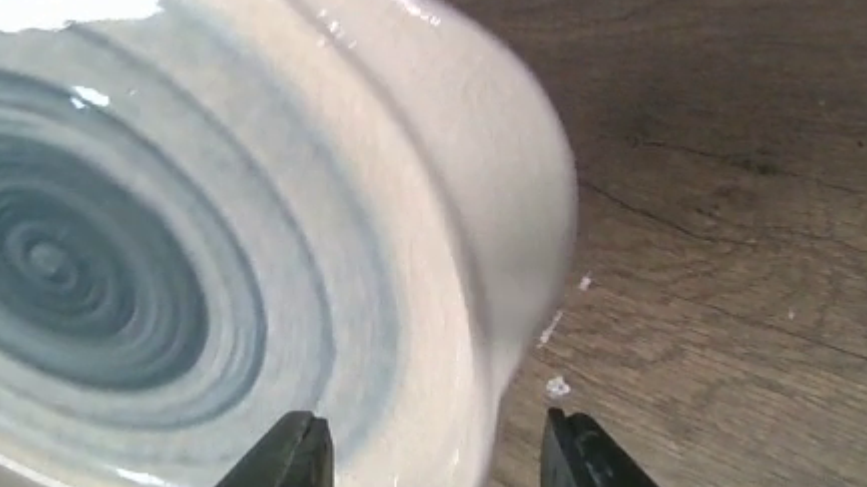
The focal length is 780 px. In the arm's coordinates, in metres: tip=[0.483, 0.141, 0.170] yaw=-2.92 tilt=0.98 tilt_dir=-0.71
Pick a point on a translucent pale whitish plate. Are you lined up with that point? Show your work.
Translucent pale whitish plate: pixel (221, 181)
Where the gripper would land, going straight down: (828, 435)
Offset right in the image ≈ -0.050 m
Offset up in the image ≈ 0.044 m
Image right, in the arm's axes = (cos(yaw), sin(yaw)) = (cos(-2.92), sin(-2.92)) = (-0.976, -0.220)
Image up, in the arm's axes = (-sin(yaw), cos(yaw)) = (0.220, -0.976)
Move = offset right * image right + offset up * image up = -0.050 * (-0.976, -0.220) + 0.044 * (0.220, -0.976) = (0.058, -0.032) m
Target = tip + move = (0.483, 0.141) + (0.058, -0.032) = (0.541, 0.109) m
Distance to move = sqrt(0.058^2 + (-0.032)^2) = 0.066 m
Lined up (within 0.02 m)? 0.066 >= 0.02, so no
